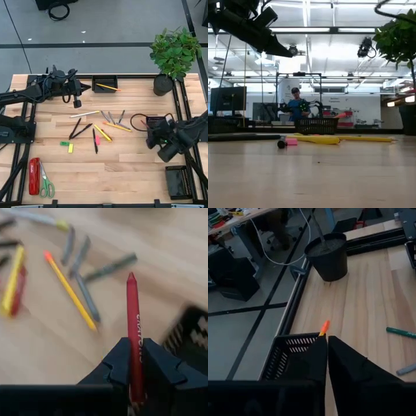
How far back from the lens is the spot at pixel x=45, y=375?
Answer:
I'd estimate 22.2 centimeters.
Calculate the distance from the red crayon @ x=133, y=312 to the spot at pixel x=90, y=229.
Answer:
That's roughly 27.5 centimeters.
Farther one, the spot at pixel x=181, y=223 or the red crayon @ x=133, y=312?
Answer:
The spot at pixel x=181, y=223 is deeper.
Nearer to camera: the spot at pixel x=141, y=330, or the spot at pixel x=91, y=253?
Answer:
the spot at pixel x=141, y=330
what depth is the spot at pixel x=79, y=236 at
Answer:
Somewhere near 33.5 centimeters.
